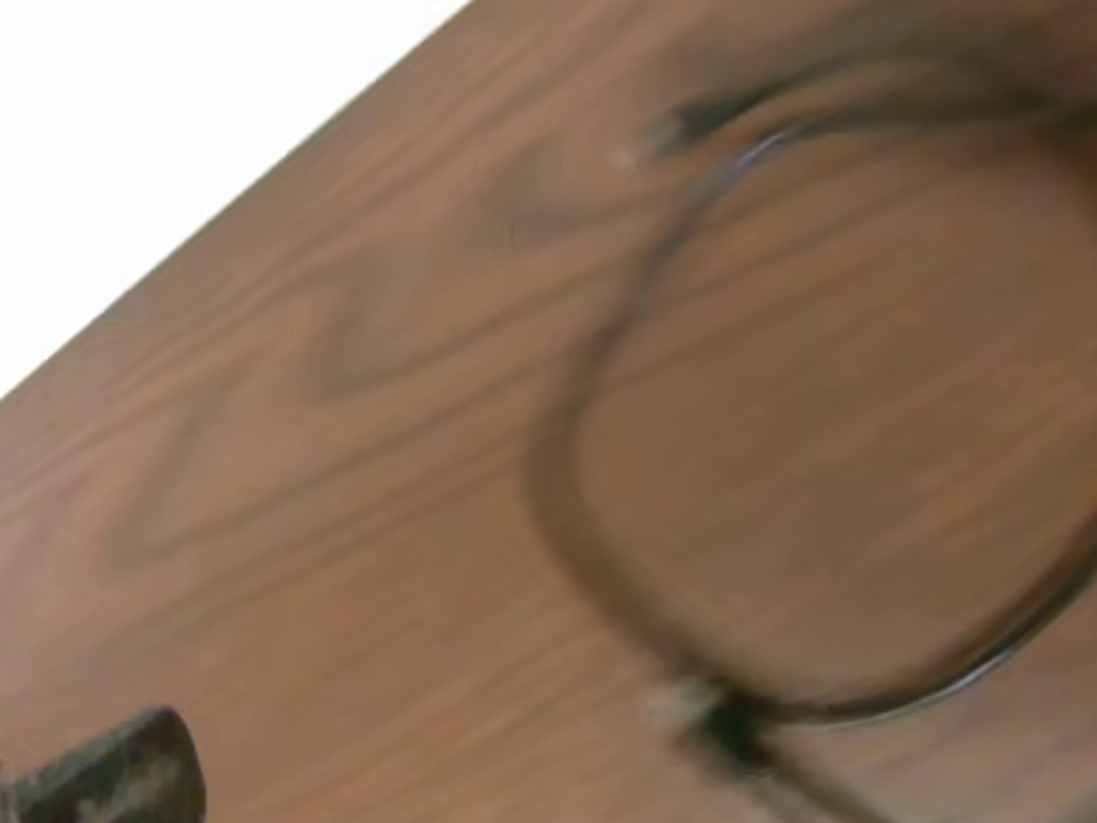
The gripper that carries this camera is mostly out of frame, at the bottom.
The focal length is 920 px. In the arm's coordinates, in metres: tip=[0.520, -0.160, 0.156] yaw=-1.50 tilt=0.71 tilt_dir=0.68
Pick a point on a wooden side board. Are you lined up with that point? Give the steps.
Wooden side board: pixel (216, 533)
Going straight down, the gripper lands at: (914, 666)
Offset right in the image: about -0.271 m
Offset up in the image: about 0.040 m
Image right, in the arm's axes = (cos(yaw), sin(yaw)) = (cos(-1.50), sin(-1.50)) = (0.071, -0.997)
Image up, in the arm's axes = (-sin(yaw), cos(yaw)) = (0.997, 0.071)
Move = offset right * image right + offset up * image up = -0.271 * (0.071, -0.997) + 0.040 * (0.997, 0.071) = (0.021, 0.273) m
Goal = tip + move = (0.520, -0.160) + (0.021, 0.273) = (0.541, 0.113) m
Length of the move = sqrt(0.021^2 + 0.273^2) = 0.274 m
Lined up (within 0.02 m)? 0.274 >= 0.02, so no
